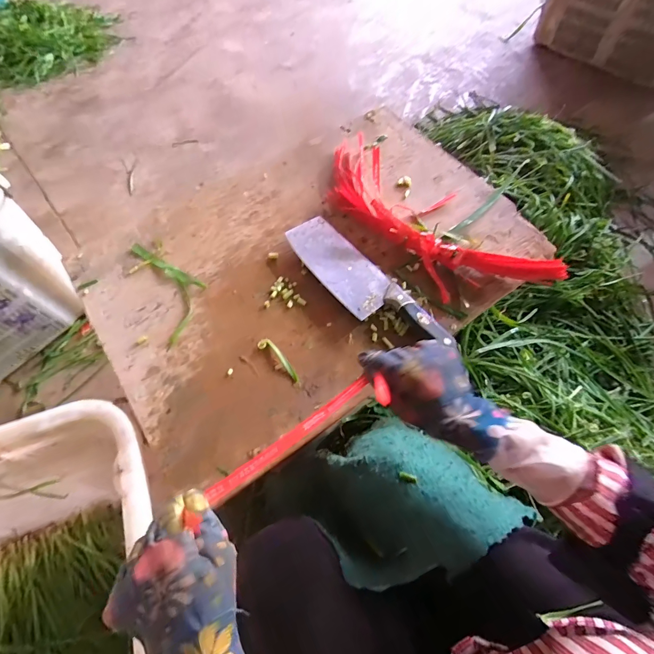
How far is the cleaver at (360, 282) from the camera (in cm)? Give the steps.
Edge pixels: (309, 220), (455, 348)
Real span ≈ 26.8 cm
Span in the image = sqrt((455 - 309)^2 + (348 - 220)^2) = 194 px
Focal length ≈ 360 px
Depth = focal length * real span / span in the image = 360 * 26.8 / 194 = 49.7 cm
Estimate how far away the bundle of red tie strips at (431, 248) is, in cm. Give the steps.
Edge pixels: (342, 143), (560, 280)
Real span ≈ 38.0 cm
Span in the image = sqrt((560 - 342)^2 + (280 - 143)^2) = 257 px
Depth = focal length * real span / span in the image = 360 * 38.0 / 257 = 53.2 cm
